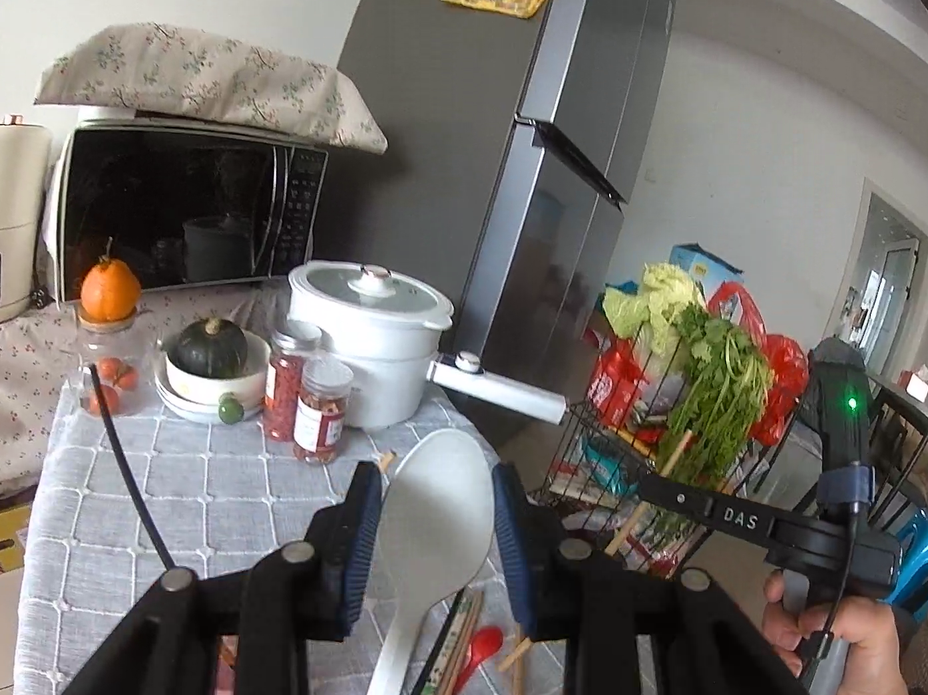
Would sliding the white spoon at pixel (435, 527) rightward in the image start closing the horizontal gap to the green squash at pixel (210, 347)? No
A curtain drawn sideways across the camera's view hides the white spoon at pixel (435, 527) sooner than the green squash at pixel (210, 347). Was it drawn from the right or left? Right
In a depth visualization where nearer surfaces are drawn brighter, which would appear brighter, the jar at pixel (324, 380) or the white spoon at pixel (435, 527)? The white spoon
